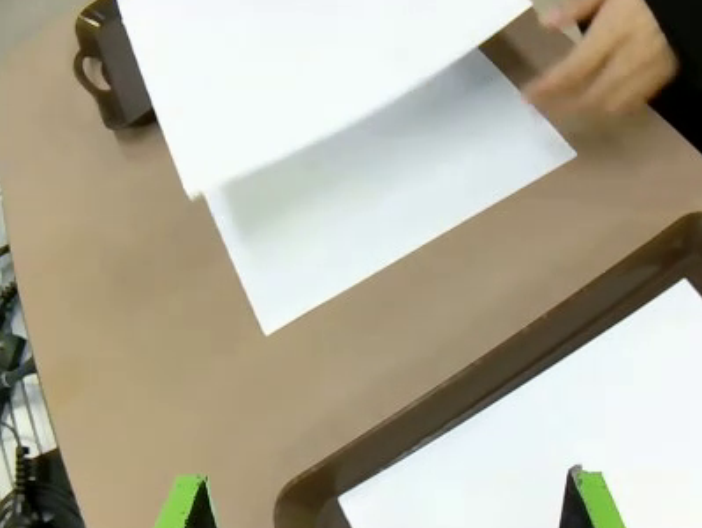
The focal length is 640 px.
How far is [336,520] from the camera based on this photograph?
41.7cm

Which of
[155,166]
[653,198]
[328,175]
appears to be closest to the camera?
[653,198]

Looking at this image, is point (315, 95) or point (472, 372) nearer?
point (472, 372)

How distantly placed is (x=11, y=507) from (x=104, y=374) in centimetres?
28.9

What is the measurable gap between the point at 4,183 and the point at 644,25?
27.78 inches

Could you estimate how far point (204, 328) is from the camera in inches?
20.62

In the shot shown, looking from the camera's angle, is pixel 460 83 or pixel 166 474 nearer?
pixel 166 474

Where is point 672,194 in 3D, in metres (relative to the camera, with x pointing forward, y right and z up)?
(0.460, 0.255, 0.058)

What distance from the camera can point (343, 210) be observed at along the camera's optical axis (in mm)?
537

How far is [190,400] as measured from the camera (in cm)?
49.7

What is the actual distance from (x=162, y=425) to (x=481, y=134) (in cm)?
36.3

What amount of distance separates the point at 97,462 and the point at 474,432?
317mm

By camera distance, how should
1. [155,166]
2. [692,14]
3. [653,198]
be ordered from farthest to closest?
[155,166] → [653,198] → [692,14]

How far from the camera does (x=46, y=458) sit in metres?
0.68

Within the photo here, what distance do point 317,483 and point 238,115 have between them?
0.28 metres

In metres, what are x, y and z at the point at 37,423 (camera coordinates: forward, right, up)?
(0.702, -0.389, -0.191)

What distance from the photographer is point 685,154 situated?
471mm

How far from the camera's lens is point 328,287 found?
0.51 metres

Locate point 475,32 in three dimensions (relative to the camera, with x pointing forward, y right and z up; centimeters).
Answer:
(46.4, 9.5, 18.0)

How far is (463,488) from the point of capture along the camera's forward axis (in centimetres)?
40.4

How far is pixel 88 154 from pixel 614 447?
60.5 centimetres

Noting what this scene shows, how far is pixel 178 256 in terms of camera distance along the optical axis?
567 millimetres

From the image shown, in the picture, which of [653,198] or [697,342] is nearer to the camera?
[697,342]
